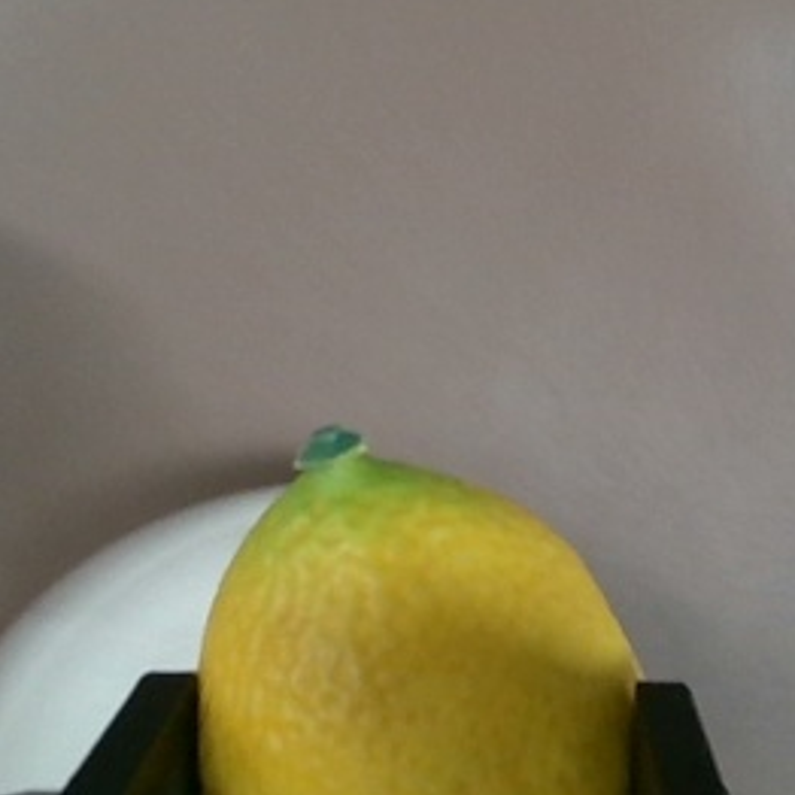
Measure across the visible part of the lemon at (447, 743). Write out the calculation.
Actual span ≈ 5.3 cm
Edges: (200, 752), (631, 737)
Span in the image = √((631 − 200)² + (752 − 737)²) = 431 px
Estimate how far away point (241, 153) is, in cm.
31.9
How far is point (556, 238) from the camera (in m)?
0.348
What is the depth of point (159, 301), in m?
0.316
